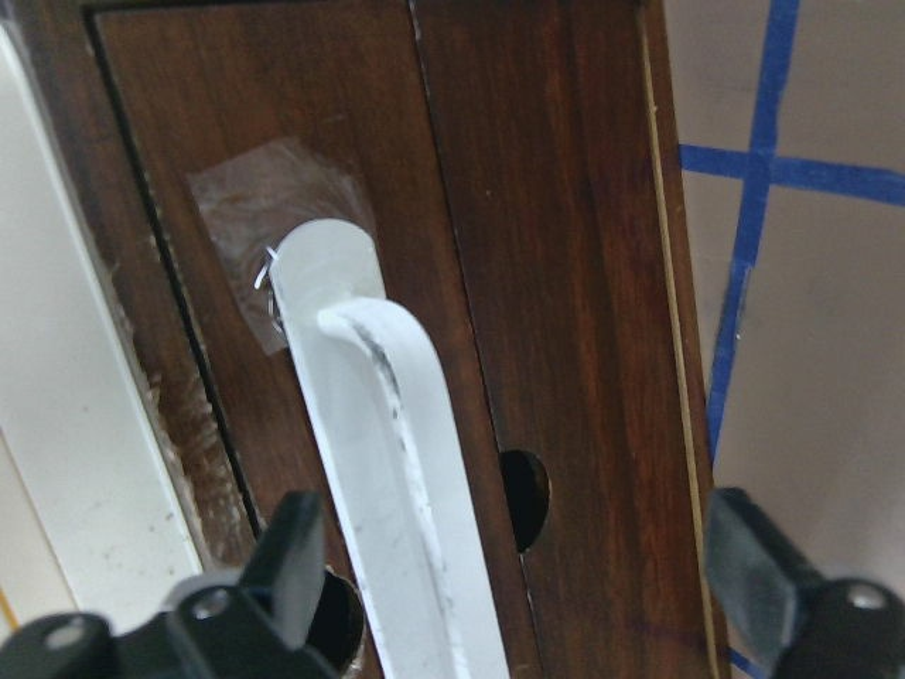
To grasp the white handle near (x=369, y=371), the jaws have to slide left.
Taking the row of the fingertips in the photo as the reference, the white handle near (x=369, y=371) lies above it.
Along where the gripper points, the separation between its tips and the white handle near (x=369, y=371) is 0.014m.
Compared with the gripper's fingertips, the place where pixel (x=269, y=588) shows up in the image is lower.
